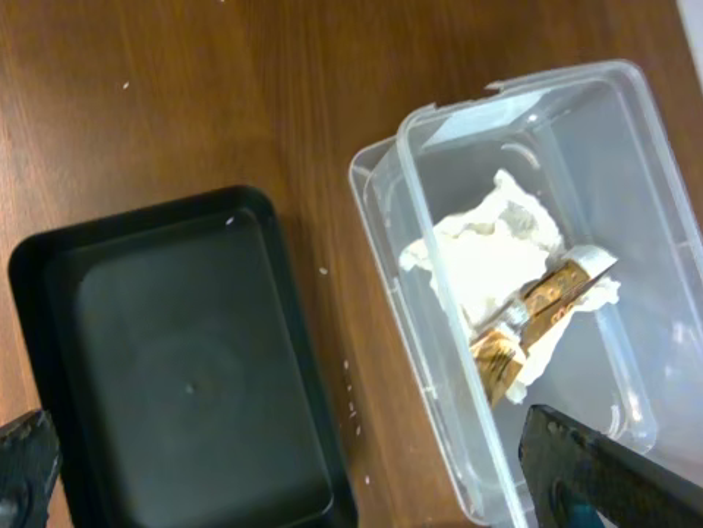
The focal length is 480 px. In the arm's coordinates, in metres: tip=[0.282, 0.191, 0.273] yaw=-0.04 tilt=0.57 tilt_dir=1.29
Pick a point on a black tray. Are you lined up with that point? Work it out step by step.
Black tray: pixel (154, 291)
Spot straight below the gripper: (239, 341)
Offset right in the image ≈ -0.066 m
Offset up in the image ≈ 0.038 m
Image right, in the arm's axes = (cos(yaw), sin(yaw)) = (cos(-0.04), sin(-0.04)) = (0.999, -0.040)
Image up, in the arm's axes = (-sin(yaw), cos(yaw)) = (0.040, 0.999)
Move = offset right × image right + offset up × image up = -0.066 × (0.999, -0.040) + 0.038 × (0.040, 0.999) = (-0.064, 0.041) m
New position = tip + move = (0.282, 0.191) + (-0.064, 0.041) = (0.218, 0.232) m
Length of the move = √((-0.064)² + 0.041²) = 0.076 m
Lined up (within 0.02 m)? 0.076 ≥ 0.02, so no
